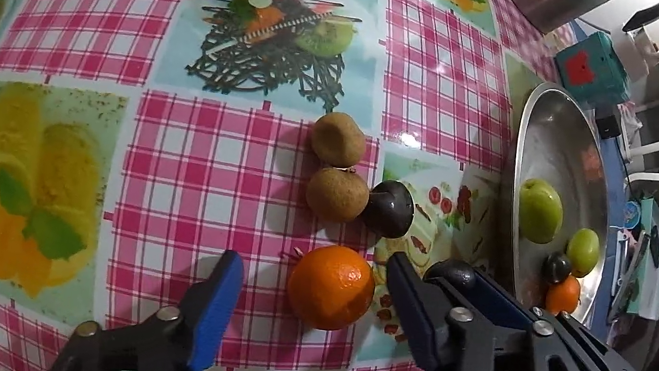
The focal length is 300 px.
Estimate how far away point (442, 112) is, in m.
0.17
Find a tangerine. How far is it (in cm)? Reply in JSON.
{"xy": [331, 287], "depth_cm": 10.5}
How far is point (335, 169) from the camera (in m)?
0.13
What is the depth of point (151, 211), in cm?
11.6
